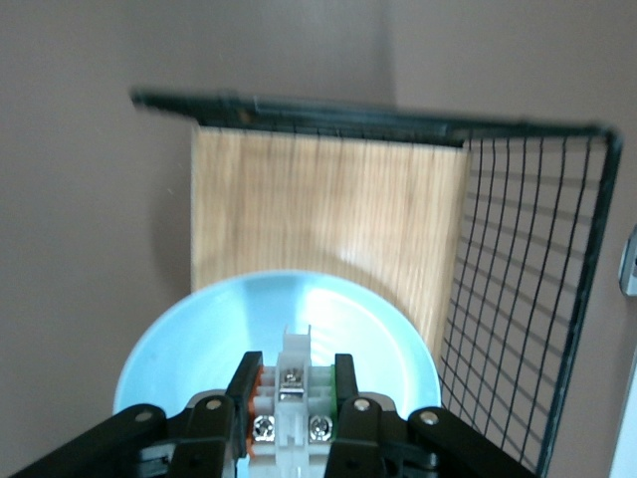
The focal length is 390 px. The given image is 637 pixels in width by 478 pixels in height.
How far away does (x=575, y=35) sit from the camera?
1.177ft

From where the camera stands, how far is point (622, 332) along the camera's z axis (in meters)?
0.442

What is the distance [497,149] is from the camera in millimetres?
376

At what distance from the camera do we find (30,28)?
1.025ft

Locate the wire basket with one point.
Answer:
(517, 288)

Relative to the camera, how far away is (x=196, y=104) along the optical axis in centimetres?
11.8

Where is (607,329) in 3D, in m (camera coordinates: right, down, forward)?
(0.328, 0.099, 0.439)

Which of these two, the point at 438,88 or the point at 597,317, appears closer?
the point at 438,88

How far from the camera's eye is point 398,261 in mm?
226

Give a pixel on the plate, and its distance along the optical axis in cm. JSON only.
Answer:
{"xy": [199, 339], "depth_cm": 21.6}

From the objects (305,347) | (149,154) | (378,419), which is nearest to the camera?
(378,419)

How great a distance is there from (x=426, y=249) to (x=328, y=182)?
70mm

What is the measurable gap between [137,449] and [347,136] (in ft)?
0.545

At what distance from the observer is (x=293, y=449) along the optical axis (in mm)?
120

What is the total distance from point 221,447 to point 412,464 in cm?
5.3

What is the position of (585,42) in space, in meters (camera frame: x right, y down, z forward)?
(0.249, -0.190, 0.361)

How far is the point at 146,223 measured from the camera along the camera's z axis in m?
0.357

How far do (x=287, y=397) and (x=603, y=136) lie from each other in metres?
0.136

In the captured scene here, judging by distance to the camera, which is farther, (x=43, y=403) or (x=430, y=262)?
(x=43, y=403)
